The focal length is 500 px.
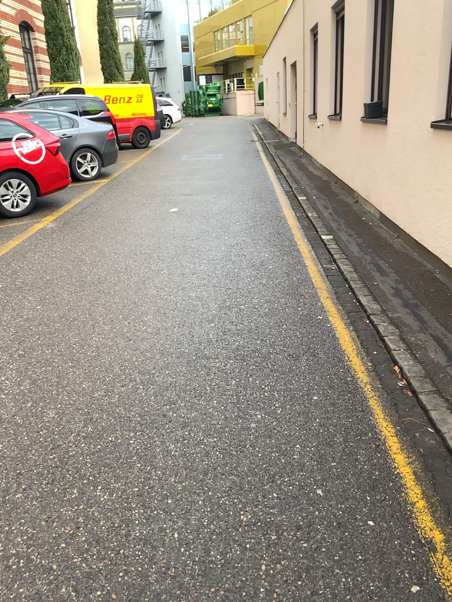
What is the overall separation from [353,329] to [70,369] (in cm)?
189

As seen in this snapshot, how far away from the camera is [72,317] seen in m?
3.76

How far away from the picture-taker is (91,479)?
2.15 metres

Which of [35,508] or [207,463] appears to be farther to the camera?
[207,463]

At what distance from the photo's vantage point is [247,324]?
3572 millimetres

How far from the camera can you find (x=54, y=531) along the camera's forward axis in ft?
6.22

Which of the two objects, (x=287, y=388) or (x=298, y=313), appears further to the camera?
(x=298, y=313)

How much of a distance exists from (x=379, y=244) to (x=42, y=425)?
3677mm

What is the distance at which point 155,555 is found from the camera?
179cm

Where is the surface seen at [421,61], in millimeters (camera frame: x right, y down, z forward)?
(1635, -1944, 4164)

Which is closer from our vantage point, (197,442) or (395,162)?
(197,442)

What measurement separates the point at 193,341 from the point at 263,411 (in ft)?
2.98

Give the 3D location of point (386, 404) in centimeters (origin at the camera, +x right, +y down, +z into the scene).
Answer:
(84, 58, 262)

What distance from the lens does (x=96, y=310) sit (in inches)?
152

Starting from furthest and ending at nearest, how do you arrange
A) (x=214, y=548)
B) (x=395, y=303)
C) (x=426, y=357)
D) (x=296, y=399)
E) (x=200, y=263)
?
(x=200, y=263) > (x=395, y=303) > (x=426, y=357) > (x=296, y=399) > (x=214, y=548)

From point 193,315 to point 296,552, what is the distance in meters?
2.16

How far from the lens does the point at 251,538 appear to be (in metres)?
1.85

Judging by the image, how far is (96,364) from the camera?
10.1 feet

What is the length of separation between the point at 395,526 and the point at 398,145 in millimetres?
3824

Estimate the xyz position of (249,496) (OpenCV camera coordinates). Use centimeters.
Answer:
(10, 83, 205)

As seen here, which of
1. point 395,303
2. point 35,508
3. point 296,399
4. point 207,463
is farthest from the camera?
point 395,303

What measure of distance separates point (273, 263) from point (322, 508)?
296 cm

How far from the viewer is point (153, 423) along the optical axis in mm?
2520
